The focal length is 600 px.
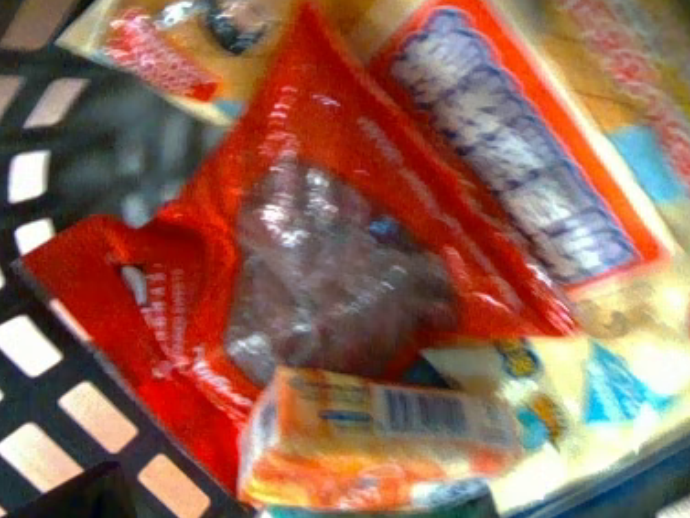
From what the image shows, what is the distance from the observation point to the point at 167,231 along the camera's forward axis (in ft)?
0.687

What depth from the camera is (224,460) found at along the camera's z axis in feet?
0.708

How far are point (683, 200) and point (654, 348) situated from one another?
0.142 ft

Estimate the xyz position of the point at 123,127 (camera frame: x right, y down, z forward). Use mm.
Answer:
(-76, -46, 221)

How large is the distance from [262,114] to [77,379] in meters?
0.116

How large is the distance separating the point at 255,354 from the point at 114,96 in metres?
0.101

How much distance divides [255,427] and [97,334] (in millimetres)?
73

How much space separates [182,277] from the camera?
8.11 inches

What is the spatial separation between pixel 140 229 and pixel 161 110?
0.137ft

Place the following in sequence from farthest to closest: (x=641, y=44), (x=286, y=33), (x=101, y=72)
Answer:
(x=101, y=72)
(x=286, y=33)
(x=641, y=44)

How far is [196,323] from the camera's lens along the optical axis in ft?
0.650

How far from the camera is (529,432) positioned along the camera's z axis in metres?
0.181

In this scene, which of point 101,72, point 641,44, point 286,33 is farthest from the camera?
point 101,72

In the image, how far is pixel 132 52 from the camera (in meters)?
0.167

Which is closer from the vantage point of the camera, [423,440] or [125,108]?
[423,440]

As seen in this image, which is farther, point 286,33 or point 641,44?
point 286,33

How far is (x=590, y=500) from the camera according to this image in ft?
0.670

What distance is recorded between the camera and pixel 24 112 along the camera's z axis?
0.632 feet

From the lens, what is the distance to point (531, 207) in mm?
147

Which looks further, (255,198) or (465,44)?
(255,198)

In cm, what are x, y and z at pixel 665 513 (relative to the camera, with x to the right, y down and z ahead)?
(10.8, 8.6, 18.4)

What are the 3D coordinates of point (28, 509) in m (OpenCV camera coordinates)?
(-0.041, 0.033, 0.082)

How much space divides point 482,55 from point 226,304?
10.7 centimetres
